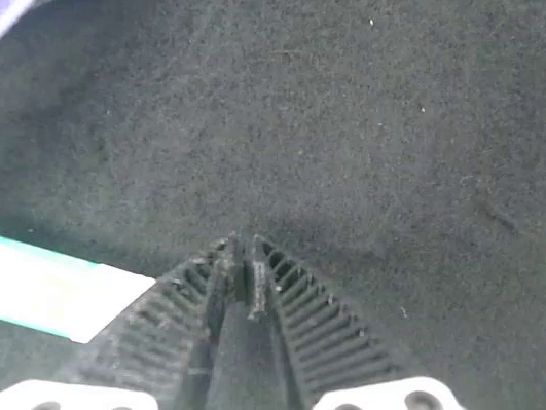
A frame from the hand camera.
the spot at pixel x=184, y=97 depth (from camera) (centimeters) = 14.2
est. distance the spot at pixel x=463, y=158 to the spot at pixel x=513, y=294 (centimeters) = 4.6
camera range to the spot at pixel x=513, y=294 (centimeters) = 15.1
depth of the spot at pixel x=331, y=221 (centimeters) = 14.6
